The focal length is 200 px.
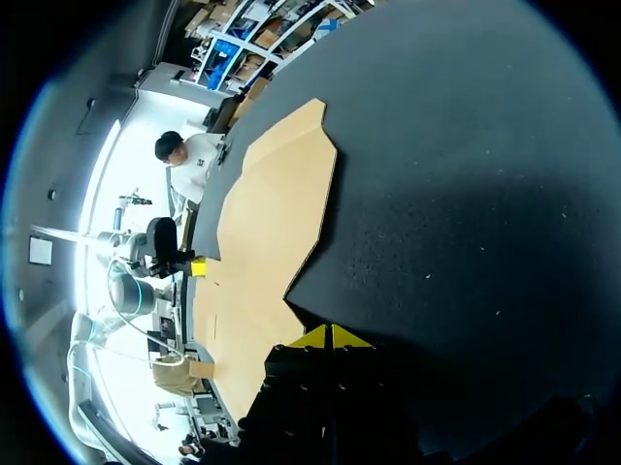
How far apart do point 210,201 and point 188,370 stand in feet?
8.21

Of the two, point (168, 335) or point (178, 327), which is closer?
point (178, 327)

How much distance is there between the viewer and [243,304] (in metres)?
0.20

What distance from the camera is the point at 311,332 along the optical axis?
9.3 centimetres

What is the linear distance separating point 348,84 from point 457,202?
147 mm

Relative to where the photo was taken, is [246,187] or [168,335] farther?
[168,335]

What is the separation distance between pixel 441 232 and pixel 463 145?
43mm

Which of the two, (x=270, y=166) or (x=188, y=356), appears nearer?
(x=270, y=166)

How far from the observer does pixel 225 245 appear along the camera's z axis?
0.27m

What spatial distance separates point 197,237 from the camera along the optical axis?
556 millimetres

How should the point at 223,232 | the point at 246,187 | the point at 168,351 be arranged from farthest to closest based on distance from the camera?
the point at 168,351, the point at 223,232, the point at 246,187

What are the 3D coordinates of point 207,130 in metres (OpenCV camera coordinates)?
(-1.603, -1.595, 2.069)

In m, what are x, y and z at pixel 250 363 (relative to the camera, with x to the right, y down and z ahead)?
(-0.074, 0.113, 0.168)

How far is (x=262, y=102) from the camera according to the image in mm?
349

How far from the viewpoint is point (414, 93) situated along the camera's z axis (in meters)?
0.09

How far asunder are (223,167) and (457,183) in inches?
21.14

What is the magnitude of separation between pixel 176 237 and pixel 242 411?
0.33 m

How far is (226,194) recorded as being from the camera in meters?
0.35

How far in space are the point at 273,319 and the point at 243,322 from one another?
67 millimetres

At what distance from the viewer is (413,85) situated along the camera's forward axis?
0.292 feet

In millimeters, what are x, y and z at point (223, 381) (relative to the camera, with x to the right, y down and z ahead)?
(-152, 198, 228)

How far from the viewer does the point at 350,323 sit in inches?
3.88

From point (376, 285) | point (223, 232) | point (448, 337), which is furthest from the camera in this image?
point (223, 232)
